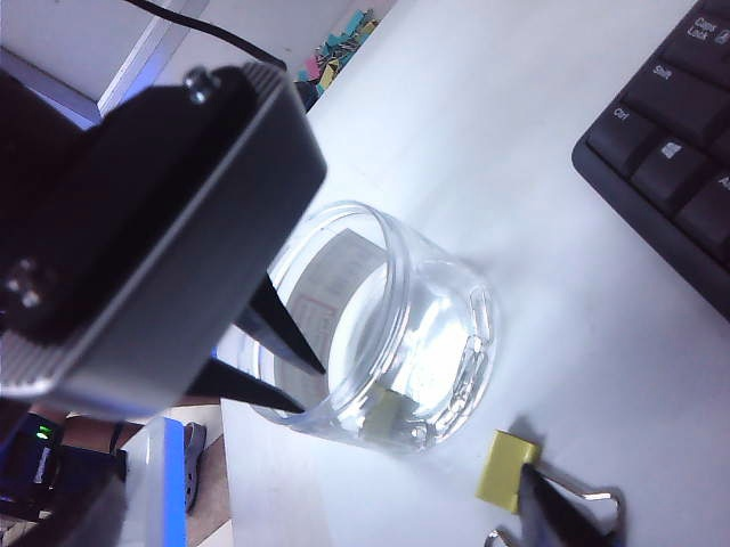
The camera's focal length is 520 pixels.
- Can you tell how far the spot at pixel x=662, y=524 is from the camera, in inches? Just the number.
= 6.1
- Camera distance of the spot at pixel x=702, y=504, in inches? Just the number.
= 5.9
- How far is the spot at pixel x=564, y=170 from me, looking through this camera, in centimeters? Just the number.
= 23.2
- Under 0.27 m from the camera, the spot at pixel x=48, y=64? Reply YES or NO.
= NO.
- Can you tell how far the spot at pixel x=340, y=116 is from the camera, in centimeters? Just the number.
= 40.3
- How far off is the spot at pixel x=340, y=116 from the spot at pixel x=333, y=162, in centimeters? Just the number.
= 4.4
